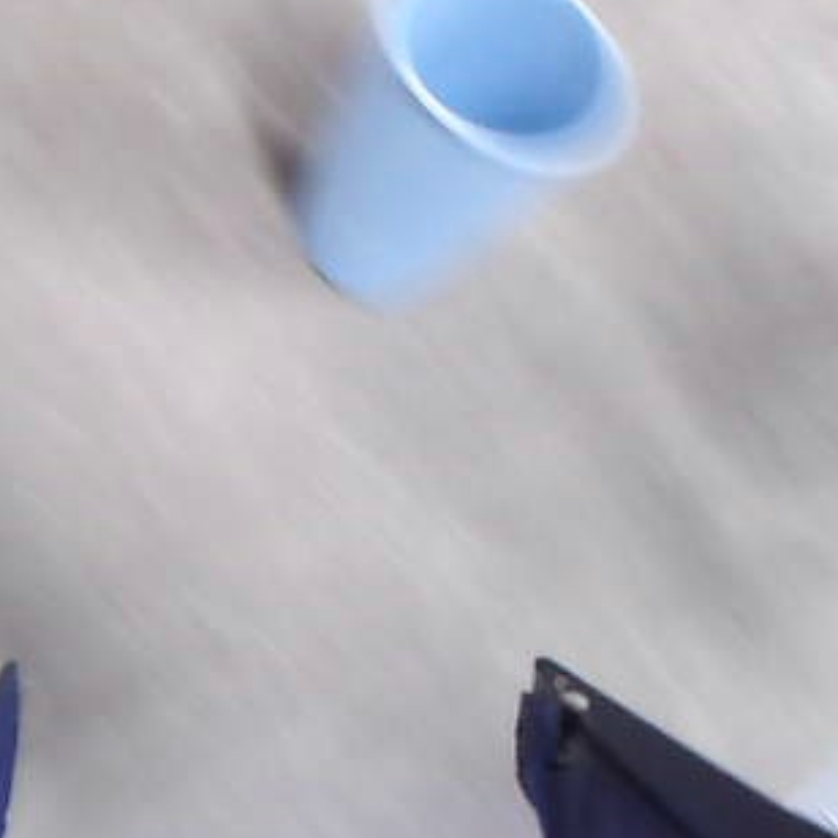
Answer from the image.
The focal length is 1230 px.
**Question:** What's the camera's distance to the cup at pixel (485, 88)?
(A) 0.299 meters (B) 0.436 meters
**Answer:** (B)

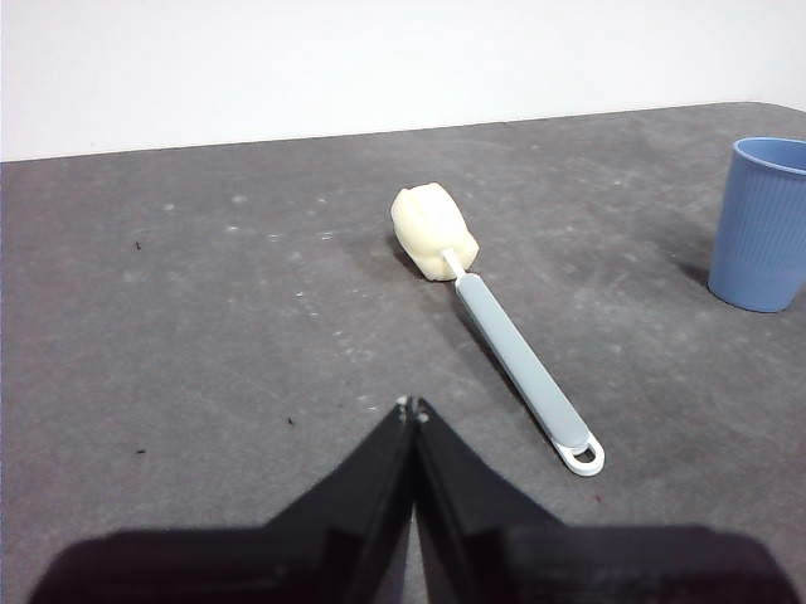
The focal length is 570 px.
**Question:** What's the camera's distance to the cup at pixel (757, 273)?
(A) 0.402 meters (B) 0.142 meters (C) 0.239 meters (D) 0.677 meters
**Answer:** (A)

